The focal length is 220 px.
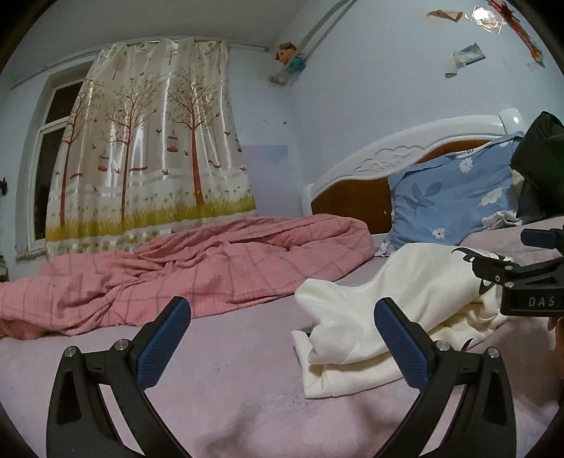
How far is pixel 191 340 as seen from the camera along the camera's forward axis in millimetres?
375

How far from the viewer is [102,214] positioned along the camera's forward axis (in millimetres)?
933

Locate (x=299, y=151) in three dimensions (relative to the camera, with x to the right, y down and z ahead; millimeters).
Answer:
(155, -658, 1612)

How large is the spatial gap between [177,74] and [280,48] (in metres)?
0.872

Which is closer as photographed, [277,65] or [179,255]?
[179,255]

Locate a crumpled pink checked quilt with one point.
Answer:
[183,268]

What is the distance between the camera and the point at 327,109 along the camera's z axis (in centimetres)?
126.0

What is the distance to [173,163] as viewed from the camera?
3.517 ft

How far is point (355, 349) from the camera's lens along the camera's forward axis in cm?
17.5

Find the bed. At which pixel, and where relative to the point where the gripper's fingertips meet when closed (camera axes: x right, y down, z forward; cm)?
[225, 370], offset (-7.8, 16.1, 13.2)

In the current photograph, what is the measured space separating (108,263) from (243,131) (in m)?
1.224

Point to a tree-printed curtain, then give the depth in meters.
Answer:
(147, 141), 1.007 meters

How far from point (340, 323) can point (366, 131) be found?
1.136 m

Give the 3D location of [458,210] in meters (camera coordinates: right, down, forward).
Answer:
(0.598, -0.083, 0.541)

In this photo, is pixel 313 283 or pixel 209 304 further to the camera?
pixel 209 304

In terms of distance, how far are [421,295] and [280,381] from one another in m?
0.200

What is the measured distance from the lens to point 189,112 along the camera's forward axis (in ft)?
3.863

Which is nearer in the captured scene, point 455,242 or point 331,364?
point 331,364

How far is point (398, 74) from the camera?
747 millimetres

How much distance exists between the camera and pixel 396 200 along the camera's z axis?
2.699 feet
